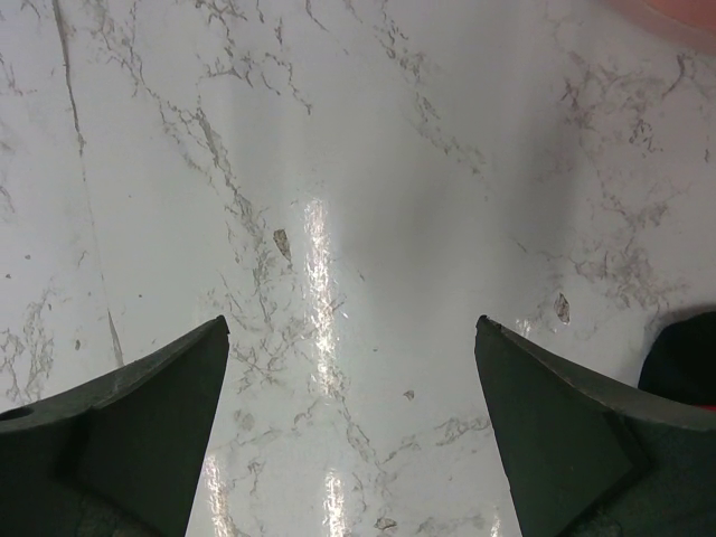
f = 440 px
How far from the camera would you say point column 300, row 94 is?
A. 1.9 centimetres
B. 4.1 centimetres
C. 19.0 centimetres
D. 8.8 centimetres
C

How far from the camera would you say point column 29, row 210 is?
A. 39.7 centimetres
B. 15.3 centimetres
C. 63.9 centimetres
D. 24.6 centimetres
D

How far from the camera would you say point column 467, row 520 is?
A. 43.1 centimetres
B. 22.3 centimetres
C. 83.5 centimetres
B

How far from the camera would you say point column 40, row 389 is?
A. 28.2 centimetres
B. 14.6 centimetres
C. 7.6 centimetres
A

How far from the camera would you say point column 397, row 318 is?
A. 68.7 centimetres
B. 45.9 centimetres
C. 30.6 centimetres
D. 20.4 centimetres
D

How far from the camera would you say point column 149, row 295 is?
A. 11.4 centimetres
B. 104.9 centimetres
C. 50.0 centimetres
D. 23.9 centimetres
D

Checking: how far is point column 649, row 444 from my camera right now?
A. 3.9 centimetres
B. 9.7 centimetres
C. 6.2 centimetres
D. 2.5 centimetres
C

